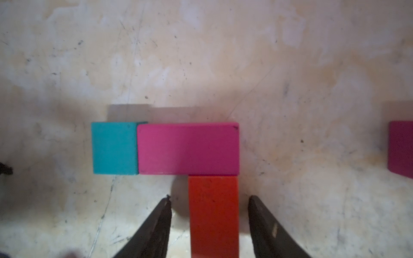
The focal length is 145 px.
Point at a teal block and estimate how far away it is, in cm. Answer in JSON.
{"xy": [114, 147], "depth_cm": 8.7}
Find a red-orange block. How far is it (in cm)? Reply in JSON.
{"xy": [213, 212], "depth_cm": 8.5}
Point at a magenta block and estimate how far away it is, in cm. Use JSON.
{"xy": [188, 149], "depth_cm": 8.4}
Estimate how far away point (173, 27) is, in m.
0.095
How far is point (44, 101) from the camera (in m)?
0.105
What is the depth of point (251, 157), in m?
0.096
